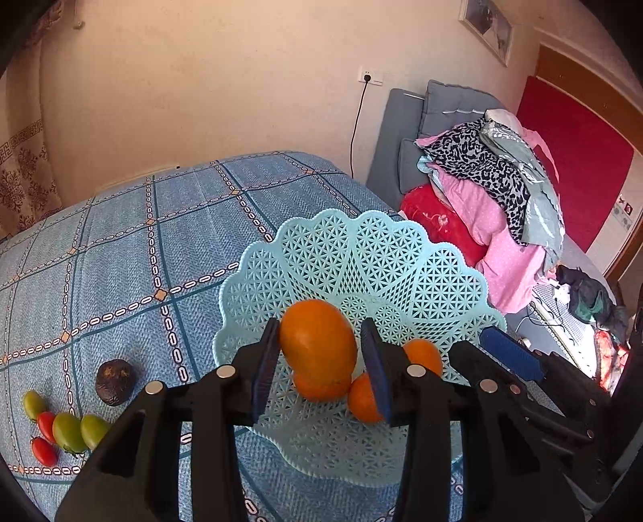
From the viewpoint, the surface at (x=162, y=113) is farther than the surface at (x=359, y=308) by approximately 46.9 centimetres.
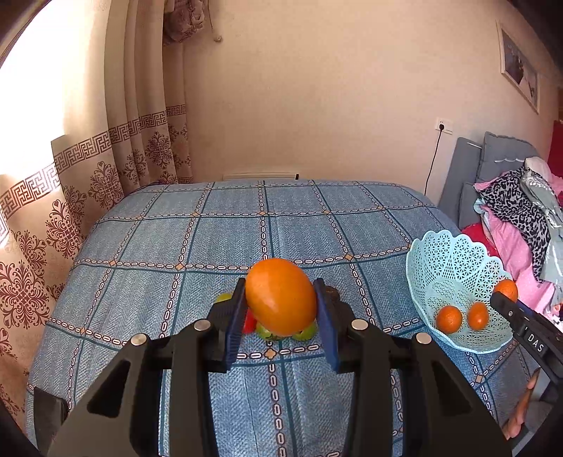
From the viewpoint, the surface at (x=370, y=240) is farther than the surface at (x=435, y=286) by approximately 9.0 centimetres.
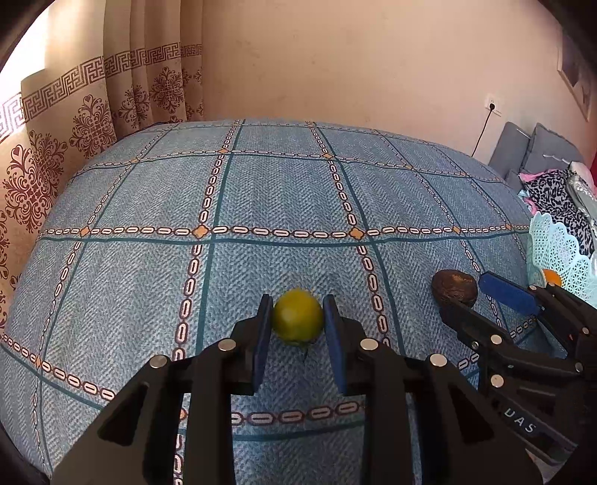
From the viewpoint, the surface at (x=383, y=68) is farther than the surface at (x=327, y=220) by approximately 54.4 centimetres.
